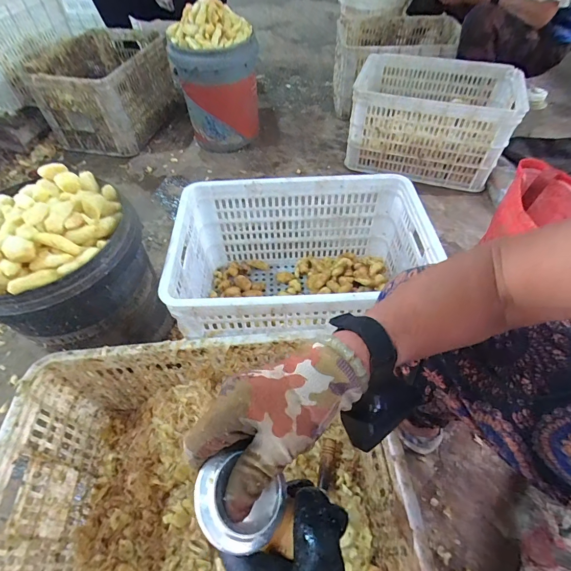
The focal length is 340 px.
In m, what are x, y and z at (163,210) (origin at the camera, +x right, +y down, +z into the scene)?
(-0.414, -0.253, 1.137)

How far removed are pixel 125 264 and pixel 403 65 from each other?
4.084 feet

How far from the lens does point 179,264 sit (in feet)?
2.205

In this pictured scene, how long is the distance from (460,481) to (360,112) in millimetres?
1034

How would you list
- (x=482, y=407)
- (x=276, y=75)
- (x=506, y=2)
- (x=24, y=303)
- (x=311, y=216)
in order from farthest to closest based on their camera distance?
1. (x=276, y=75)
2. (x=506, y=2)
3. (x=311, y=216)
4. (x=24, y=303)
5. (x=482, y=407)

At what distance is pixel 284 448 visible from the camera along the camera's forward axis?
0.216 m

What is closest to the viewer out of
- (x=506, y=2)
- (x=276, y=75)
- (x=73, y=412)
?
(x=73, y=412)

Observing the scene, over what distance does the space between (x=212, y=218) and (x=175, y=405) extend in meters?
0.454

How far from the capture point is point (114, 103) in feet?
3.743

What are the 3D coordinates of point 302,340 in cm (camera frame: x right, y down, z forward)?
(2.7, 8.6, 52.8)

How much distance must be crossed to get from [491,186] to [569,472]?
1012 mm

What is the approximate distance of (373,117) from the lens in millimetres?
1098

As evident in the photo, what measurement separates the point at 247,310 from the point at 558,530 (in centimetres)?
63.6

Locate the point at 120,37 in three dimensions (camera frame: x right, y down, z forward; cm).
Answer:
(-67.5, -101.5, 137.4)

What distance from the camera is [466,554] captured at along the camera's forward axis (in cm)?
58.0

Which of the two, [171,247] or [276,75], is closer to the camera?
[171,247]

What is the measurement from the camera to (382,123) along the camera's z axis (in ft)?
3.676

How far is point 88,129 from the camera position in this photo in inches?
48.56

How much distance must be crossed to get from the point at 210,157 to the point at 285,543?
1.300 m

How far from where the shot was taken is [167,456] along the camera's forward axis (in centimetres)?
60.2

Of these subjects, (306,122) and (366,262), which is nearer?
(366,262)

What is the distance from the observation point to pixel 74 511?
1.846 ft

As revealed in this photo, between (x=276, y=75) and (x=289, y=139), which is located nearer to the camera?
(x=289, y=139)
